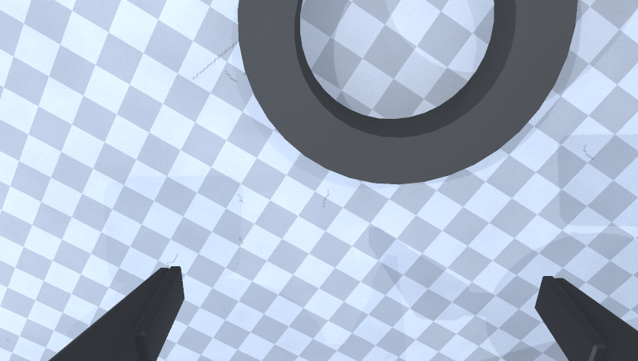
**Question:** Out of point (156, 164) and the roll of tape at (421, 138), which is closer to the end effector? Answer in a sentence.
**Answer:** The answer is the roll of tape.

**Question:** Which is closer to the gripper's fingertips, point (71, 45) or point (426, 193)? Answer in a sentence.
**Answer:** Point (426, 193) is the closer one.

